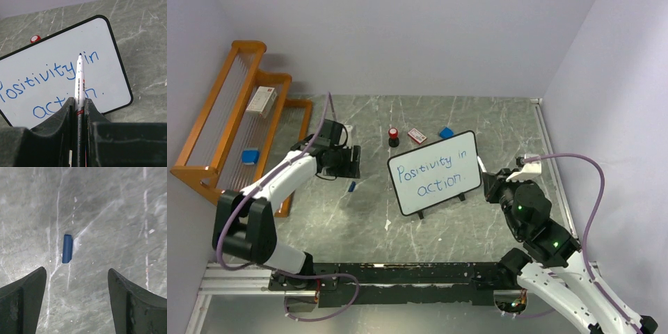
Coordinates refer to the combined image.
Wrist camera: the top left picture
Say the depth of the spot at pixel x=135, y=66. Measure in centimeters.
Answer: 42.2
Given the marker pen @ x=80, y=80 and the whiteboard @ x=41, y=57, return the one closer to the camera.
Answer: marker pen
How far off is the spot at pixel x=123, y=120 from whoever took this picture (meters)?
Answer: 0.365
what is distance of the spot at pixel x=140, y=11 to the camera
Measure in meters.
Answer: 0.514
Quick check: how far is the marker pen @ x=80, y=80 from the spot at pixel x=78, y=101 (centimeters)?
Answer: 2.7
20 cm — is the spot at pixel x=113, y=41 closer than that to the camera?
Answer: No.
